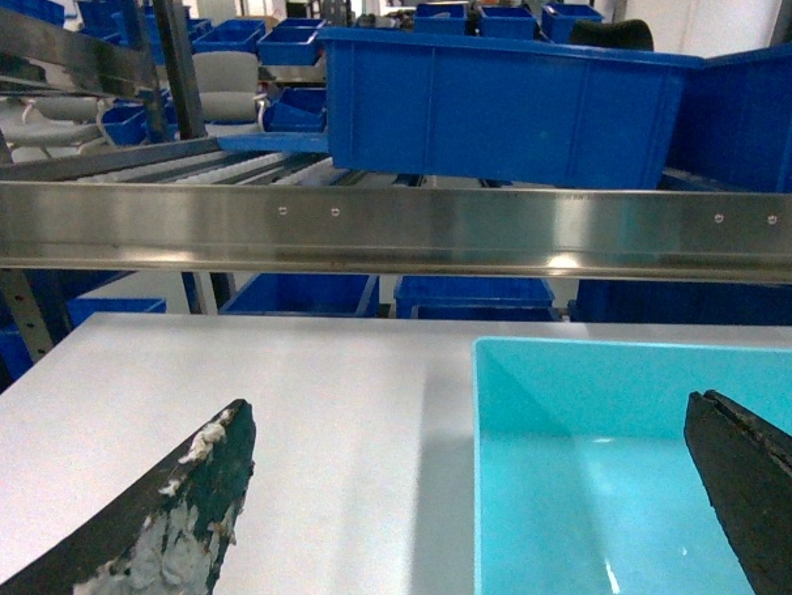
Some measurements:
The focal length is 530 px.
the turquoise tub distance along gripper axis: 19.1 cm
offset from gripper axis to the turquoise tub: right: 12.1 cm; down: 28.3 cm
